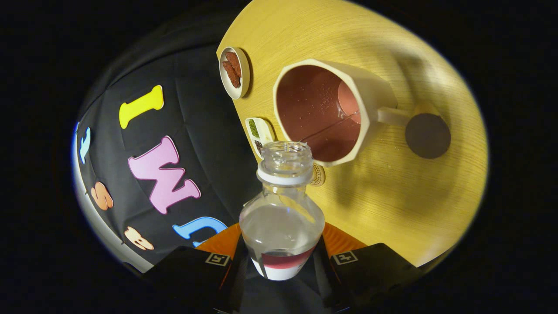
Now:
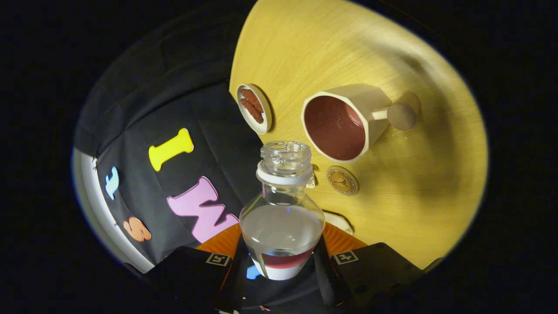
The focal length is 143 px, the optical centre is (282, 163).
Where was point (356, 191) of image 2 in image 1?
[321, 183]
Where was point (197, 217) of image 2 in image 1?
[155, 181]
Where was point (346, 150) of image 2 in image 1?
[321, 144]
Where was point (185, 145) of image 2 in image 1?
[156, 102]
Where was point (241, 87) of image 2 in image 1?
[227, 49]
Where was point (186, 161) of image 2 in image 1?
[153, 119]
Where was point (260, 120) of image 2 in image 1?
[237, 85]
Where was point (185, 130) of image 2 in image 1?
[159, 86]
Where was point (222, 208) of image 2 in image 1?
[182, 172]
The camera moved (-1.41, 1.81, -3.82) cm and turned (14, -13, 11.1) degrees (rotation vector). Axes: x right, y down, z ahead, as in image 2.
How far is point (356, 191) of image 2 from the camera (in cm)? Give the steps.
In image 1: (321, 183)
Lens distortion: too large to triangulate
Depth ~ 29.7 cm
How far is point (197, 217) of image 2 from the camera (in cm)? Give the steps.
In image 1: (155, 181)
Lens distortion: too large to triangulate
Depth ~ 58.7 cm
